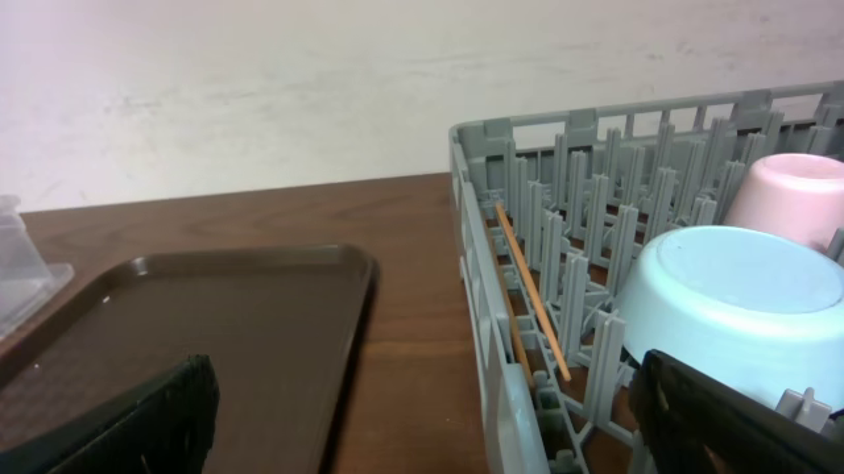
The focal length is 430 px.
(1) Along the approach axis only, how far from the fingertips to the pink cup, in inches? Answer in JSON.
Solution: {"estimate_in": 7.3}
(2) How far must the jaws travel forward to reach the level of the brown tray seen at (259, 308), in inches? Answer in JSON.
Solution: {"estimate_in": 10.2}
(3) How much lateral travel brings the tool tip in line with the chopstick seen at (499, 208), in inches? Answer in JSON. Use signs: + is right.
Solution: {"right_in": 3.4}
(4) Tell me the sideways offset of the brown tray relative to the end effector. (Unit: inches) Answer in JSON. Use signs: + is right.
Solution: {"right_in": -5.9}
